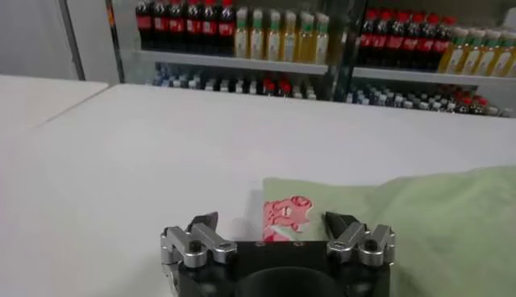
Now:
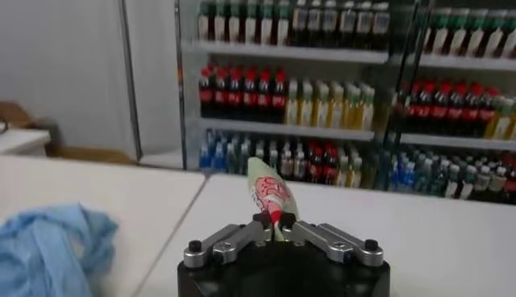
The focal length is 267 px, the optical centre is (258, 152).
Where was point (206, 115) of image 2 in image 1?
[147, 47]
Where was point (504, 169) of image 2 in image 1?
[453, 105]
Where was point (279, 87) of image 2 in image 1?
[226, 13]
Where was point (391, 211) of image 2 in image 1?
[311, 114]
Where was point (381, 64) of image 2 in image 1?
out of view
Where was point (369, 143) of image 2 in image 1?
[323, 77]
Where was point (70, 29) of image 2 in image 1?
out of view
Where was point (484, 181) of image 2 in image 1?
hidden
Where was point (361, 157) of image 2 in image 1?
[316, 94]
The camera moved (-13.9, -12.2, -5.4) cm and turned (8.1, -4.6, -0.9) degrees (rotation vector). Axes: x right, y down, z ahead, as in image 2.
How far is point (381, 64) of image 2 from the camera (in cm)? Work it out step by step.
Same point in image 1: out of view, so can't triangulate
Estimated depth: about 125.1 cm
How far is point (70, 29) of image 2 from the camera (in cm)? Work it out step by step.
Same point in image 1: out of view, so can't triangulate
Estimated depth: about 183.4 cm
